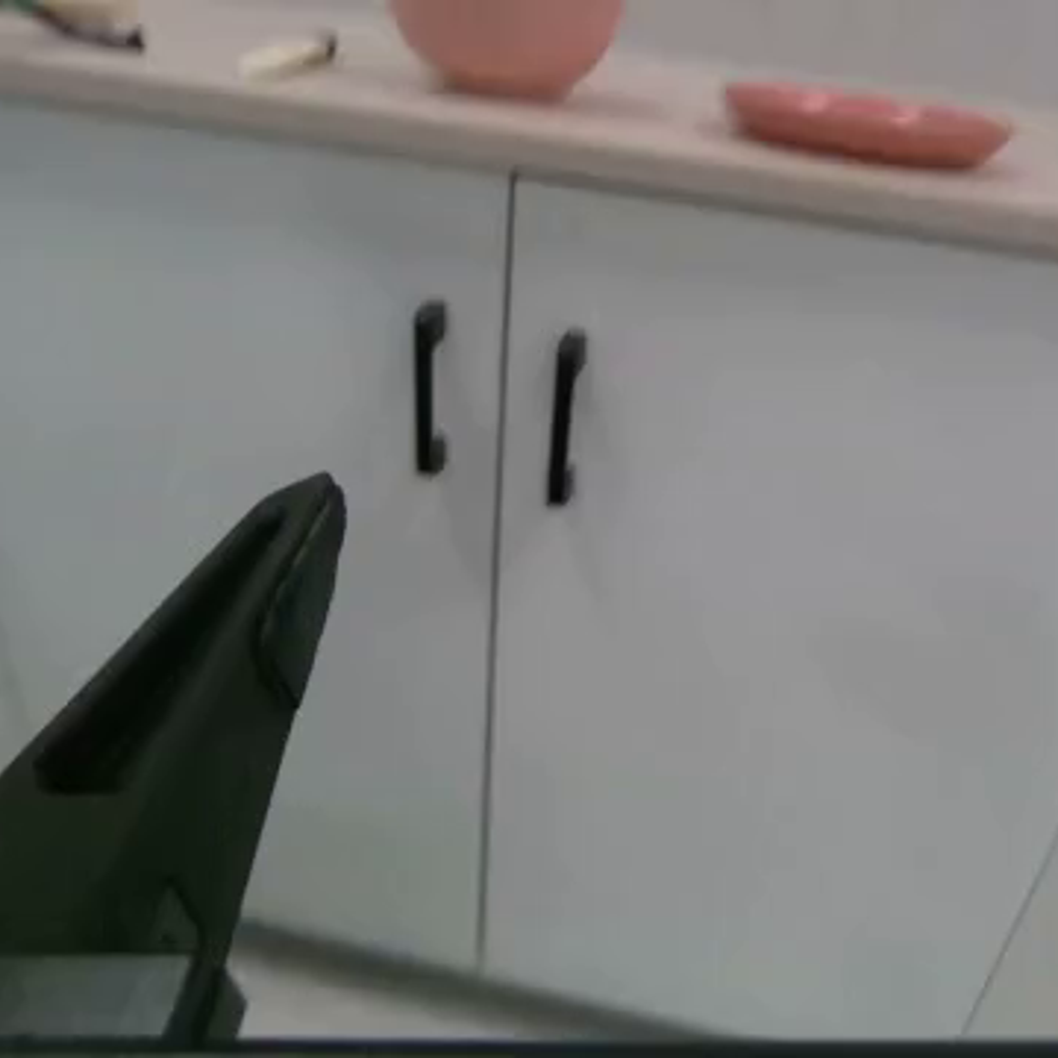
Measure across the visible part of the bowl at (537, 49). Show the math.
Physical span ≈ 10.9 cm
Edge pixels: (412, 49), (606, 49)
Span in pixels = 606 − 412 = 194 px
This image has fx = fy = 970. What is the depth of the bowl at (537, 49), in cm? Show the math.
Distance from the camera = focal length × physical span ÷ span in pixels = 970 × 10.9 ÷ 194 = 54.5 cm
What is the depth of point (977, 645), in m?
0.552
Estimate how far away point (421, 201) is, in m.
0.491
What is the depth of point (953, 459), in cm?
50.2
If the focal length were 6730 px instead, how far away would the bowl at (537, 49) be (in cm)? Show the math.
Distance from the camera = focal length × physical span ÷ span in pixels = 6730 × 10.9 ÷ 194 = 378.1 cm
